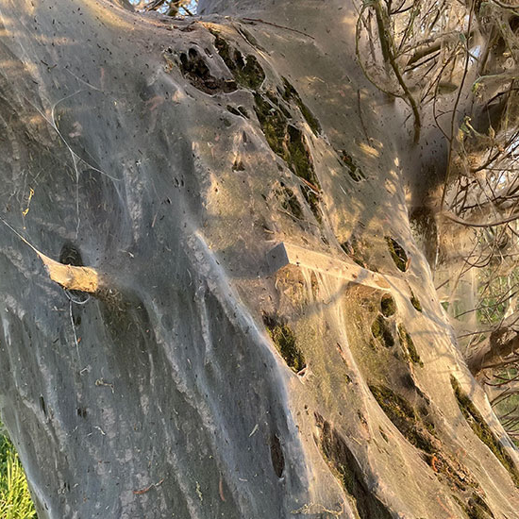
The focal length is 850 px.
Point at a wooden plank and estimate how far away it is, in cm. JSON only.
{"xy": [324, 265], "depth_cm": 175.7}
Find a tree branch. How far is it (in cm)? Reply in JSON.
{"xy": [510, 342], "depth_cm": 222.2}
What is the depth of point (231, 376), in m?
1.63
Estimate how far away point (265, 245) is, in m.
1.73
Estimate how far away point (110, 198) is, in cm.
184.9
